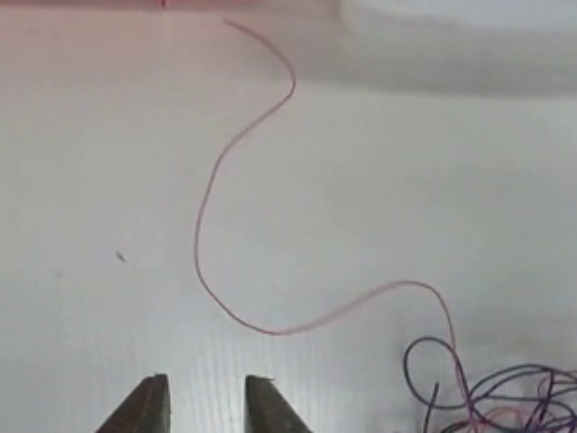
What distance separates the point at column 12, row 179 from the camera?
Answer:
38.2cm
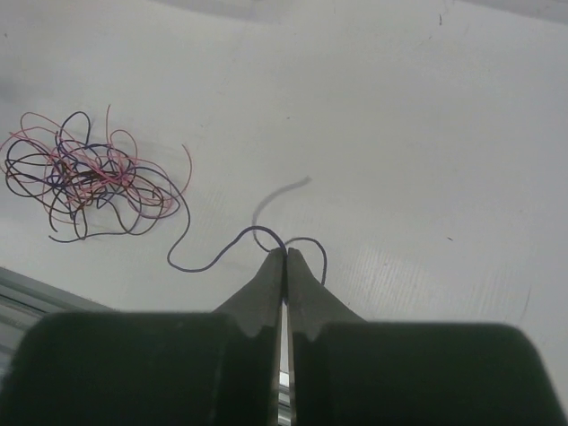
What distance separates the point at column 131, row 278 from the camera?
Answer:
39.1cm
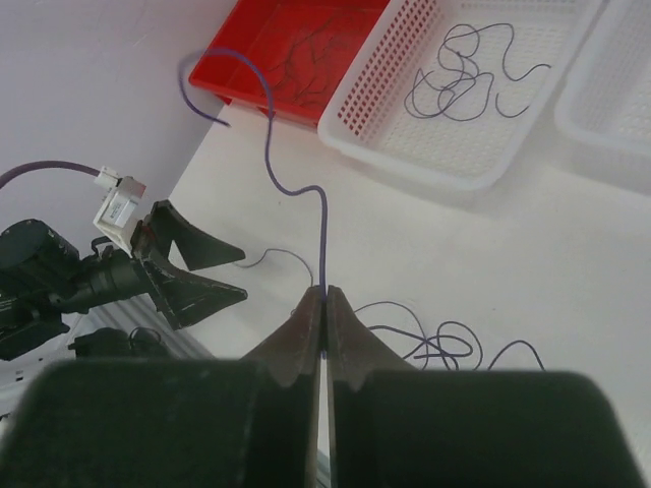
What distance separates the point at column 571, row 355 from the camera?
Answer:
41.5cm
